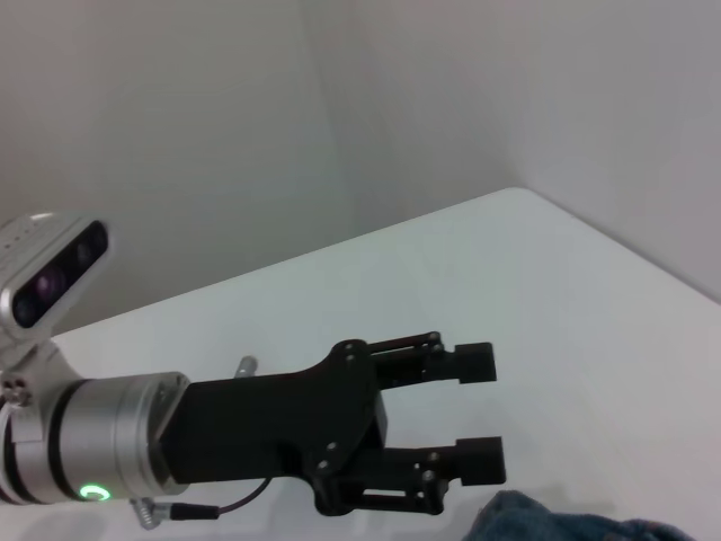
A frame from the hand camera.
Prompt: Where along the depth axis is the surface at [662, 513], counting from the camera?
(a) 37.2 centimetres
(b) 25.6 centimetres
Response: (a)

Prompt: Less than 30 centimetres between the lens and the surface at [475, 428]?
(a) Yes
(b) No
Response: (b)

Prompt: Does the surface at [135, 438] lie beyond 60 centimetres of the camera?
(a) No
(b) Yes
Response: (a)

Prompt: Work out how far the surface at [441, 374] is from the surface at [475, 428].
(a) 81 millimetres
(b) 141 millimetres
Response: (b)

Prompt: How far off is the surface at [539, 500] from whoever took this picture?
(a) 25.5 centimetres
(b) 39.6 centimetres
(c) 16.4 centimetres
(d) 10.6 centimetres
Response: (b)

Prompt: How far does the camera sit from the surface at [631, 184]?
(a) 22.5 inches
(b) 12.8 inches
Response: (a)

